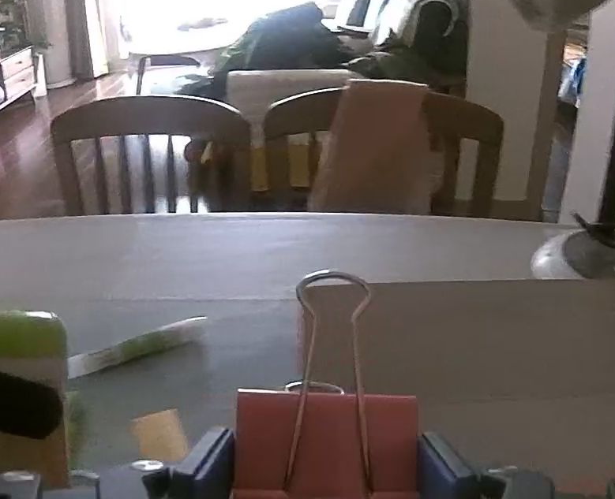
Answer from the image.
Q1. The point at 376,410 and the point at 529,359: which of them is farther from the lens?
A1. the point at 529,359

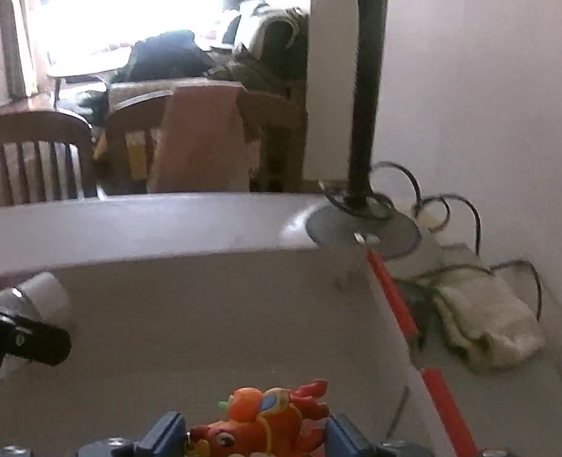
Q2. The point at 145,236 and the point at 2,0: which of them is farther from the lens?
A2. the point at 2,0

